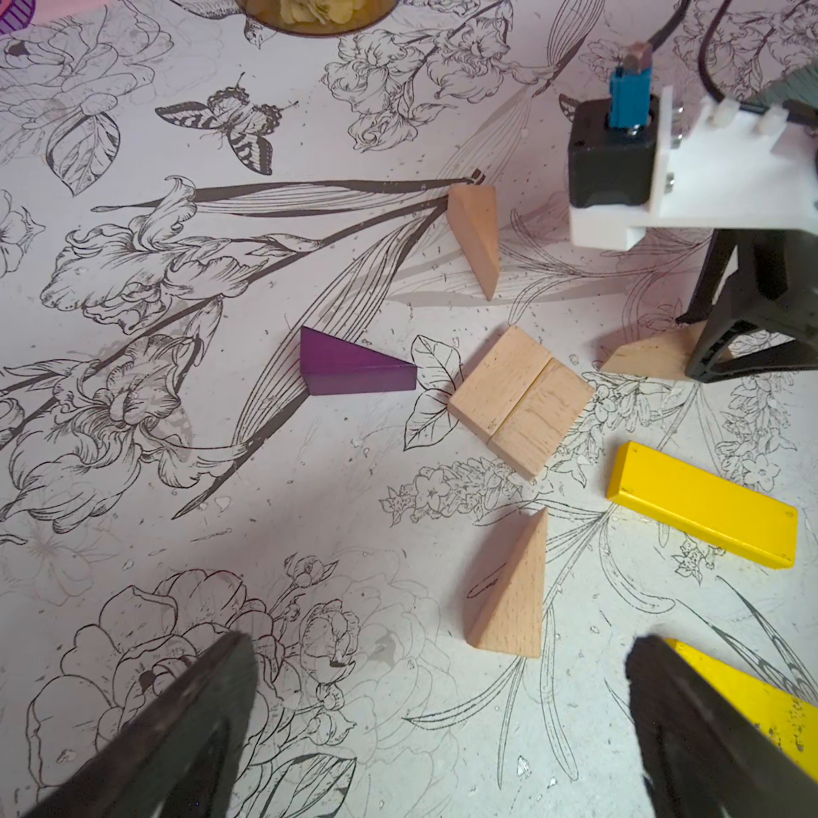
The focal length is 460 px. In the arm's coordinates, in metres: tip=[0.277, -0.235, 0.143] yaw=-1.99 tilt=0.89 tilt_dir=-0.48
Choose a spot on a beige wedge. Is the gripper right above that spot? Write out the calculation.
Beige wedge: at (511, 587)
Spot straight below the gripper: (423, 638)
Gap right in the picture ~ 0.036 m
Gap up in the picture ~ 0.019 m
Picture right, in the arm's axes = (cos(yaw), sin(yaw)) = (cos(-1.99), sin(-1.99)) = (-0.407, -0.913)
Picture up, in the arm's axes = (-sin(yaw), cos(yaw)) = (0.913, -0.407)
Move = gap right * picture right + gap up * picture up = 0.036 * (-0.407, -0.913) + 0.019 * (0.913, -0.407) = (0.003, -0.041) m
New position = tip + move = (0.277, -0.235) + (0.003, -0.041) = (0.280, -0.276) m
Length of the move = sqrt(0.003**2 + (-0.041)**2) = 0.041 m
Lined up (within 0.02 m)? 0.041 >= 0.02, so no
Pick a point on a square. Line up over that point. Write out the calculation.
Square: at (529, 403)
Spot straight below the gripper: (423, 638)
Gap right in the picture ~ 0.054 m
Gap up in the picture ~ 0.106 m
Picture right, in the arm's axes = (cos(yaw), sin(yaw)) = (cos(-1.99), sin(-1.99)) = (-0.407, -0.913)
Picture up, in the arm's axes = (-sin(yaw), cos(yaw)) = (0.913, -0.407)
Move = gap right * picture right + gap up * picture up = 0.054 * (-0.407, -0.913) + 0.106 * (0.913, -0.407) = (0.075, -0.092) m
New position = tip + move = (0.277, -0.235) + (0.075, -0.092) = (0.352, -0.327) m
Length of the move = sqrt(0.075**2 + (-0.092)**2) = 0.119 m
Already lined up (within 0.02 m)? 0.119 >= 0.02, so no
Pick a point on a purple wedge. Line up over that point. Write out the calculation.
Purple wedge: at (352, 360)
Spot straight below the gripper: (423, 638)
Gap right in the picture ~ -0.040 m
Gap up in the picture ~ 0.119 m
Picture right, in the arm's axes = (cos(yaw), sin(yaw)) = (cos(-1.99), sin(-1.99)) = (-0.407, -0.913)
Picture up, in the arm's axes = (-sin(yaw), cos(yaw)) = (0.913, -0.407)
Move = gap right * picture right + gap up * picture up = -0.040 * (-0.407, -0.913) + 0.119 * (0.913, -0.407) = (0.125, -0.012) m
New position = tip + move = (0.277, -0.235) + (0.125, -0.012) = (0.402, -0.247) m
Length of the move = sqrt(0.125**2 + (-0.012)**2) = 0.126 m
Already lined up (within 0.02 m)? 0.126 >= 0.02, so no
